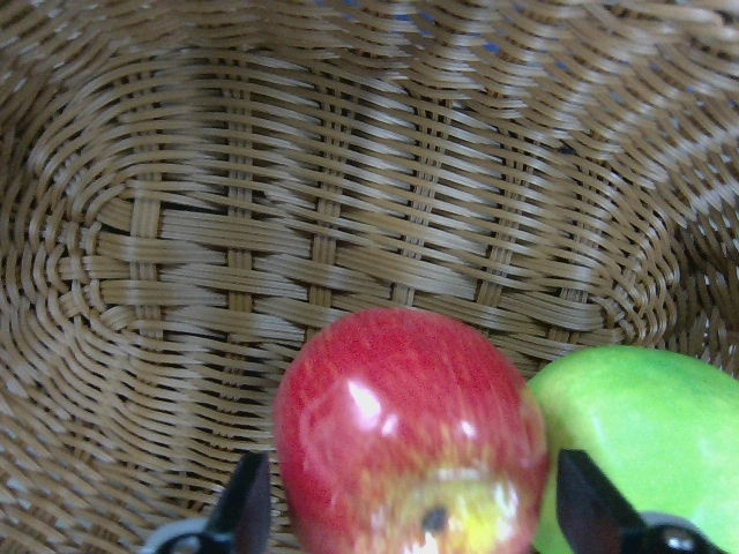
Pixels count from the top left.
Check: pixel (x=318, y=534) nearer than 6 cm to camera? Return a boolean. false
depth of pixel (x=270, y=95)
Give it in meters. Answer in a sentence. The camera is separated from pixel (x=270, y=95) by 0.183 m.
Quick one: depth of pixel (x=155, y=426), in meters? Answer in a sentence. The range from the camera to pixel (x=155, y=426) is 0.202 m.
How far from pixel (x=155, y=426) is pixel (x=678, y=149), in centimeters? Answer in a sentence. The straight-line distance between pixel (x=678, y=149) and pixel (x=155, y=426) is 21.6 cm.
